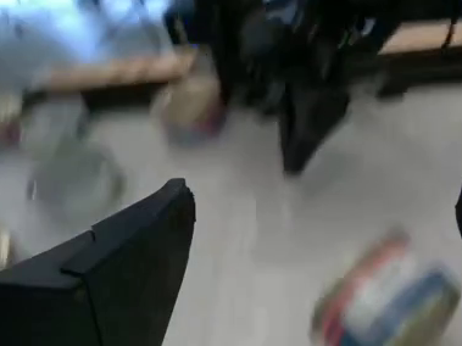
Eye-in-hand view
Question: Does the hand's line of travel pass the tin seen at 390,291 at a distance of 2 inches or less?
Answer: no

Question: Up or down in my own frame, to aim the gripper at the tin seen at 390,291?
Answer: down

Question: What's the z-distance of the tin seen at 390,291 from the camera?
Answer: about 8.0 inches

